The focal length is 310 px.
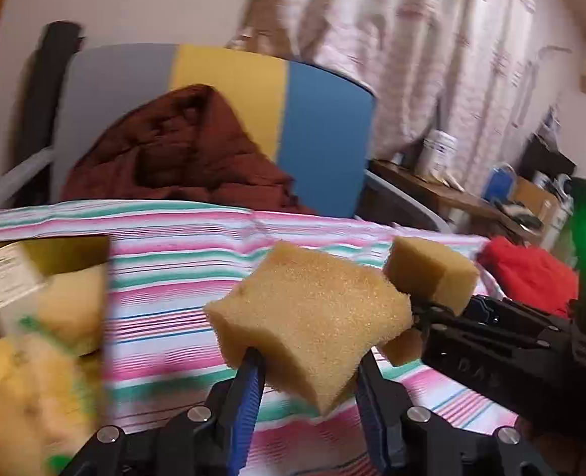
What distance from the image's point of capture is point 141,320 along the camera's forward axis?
24.7 cm

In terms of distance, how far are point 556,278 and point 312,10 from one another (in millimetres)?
1163

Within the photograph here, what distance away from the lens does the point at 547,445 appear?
73 mm

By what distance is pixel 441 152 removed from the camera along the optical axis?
3.976 feet

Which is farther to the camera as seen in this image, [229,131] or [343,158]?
[343,158]

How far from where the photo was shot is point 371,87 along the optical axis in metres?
1.121

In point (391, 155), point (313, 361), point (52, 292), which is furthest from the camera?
point (391, 155)

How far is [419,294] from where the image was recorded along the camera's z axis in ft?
0.568

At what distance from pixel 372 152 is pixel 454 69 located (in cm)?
60.5

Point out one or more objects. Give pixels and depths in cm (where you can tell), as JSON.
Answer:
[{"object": "cluttered desk", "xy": [454, 194]}, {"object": "yellow sponge", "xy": [315, 310], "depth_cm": 11.2}]

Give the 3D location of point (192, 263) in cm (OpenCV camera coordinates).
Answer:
(-11.6, 2.7, 34.3)

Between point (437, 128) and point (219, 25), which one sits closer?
point (219, 25)

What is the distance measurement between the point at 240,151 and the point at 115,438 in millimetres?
847

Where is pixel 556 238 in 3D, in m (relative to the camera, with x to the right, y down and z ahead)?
(2.134, -0.074, 1.852)

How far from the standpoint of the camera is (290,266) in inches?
5.39

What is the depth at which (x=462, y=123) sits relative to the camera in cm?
134.4

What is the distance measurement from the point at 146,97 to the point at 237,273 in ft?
2.509

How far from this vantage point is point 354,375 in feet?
0.323
